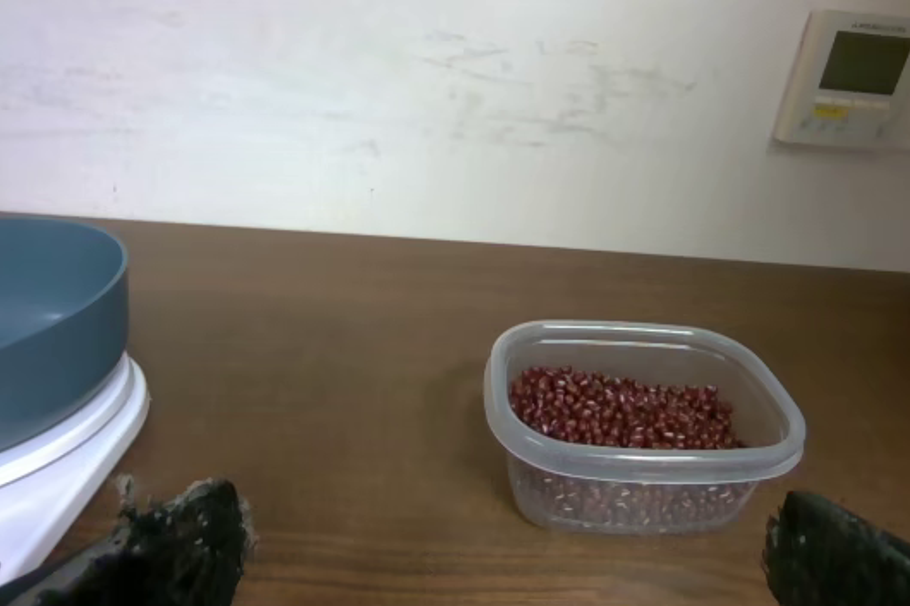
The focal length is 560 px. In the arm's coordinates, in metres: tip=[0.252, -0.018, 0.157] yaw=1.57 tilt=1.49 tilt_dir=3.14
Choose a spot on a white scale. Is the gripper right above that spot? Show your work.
White scale: pixel (35, 483)
Where the gripper would land: below the image
Error right in the image: about -0.218 m
Error up in the image: about 0.121 m
Image right, in the arm's axes = (cos(yaw), sin(yaw)) = (cos(1.57), sin(1.57)) = (0.001, 1.000)
Image up, in the arm's axes = (-sin(yaw), cos(yaw)) = (-1.000, 0.001)
Move = error right * image right + error up * image up = -0.218 * (0.001, 1.000) + 0.121 * (-1.000, 0.001) = (-0.121, -0.218) m
Goal = tip + move = (0.252, -0.018) + (-0.121, -0.218) = (0.131, -0.236) m
Length of the move = sqrt((-0.121)^2 + (-0.218)^2) = 0.249 m
Lined up (within 0.02 m)? 0.249 >= 0.02, so no
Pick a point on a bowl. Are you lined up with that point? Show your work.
Bowl: pixel (608, 490)
Where the gripper would land: below the image
Error right in the image: about 0.055 m
Error up in the image: about 0.124 m
Image right, in the arm's axes = (cos(yaw), sin(yaw)) = (cos(1.57), sin(1.57)) = (0.001, 1.000)
Image up, in the arm's axes = (-sin(yaw), cos(yaw)) = (-1.000, 0.001)
Move = error right * image right + error up * image up = 0.055 * (0.001, 1.000) + 0.124 * (-1.000, 0.001) = (-0.124, 0.055) m
Goal = tip + move = (0.252, -0.018) + (-0.124, 0.055) = (0.128, 0.037) m
Length of the move = sqrt((-0.124)^2 + 0.055^2) = 0.136 m
Lined up (within 0.02 m)? 0.136 >= 0.02, so no
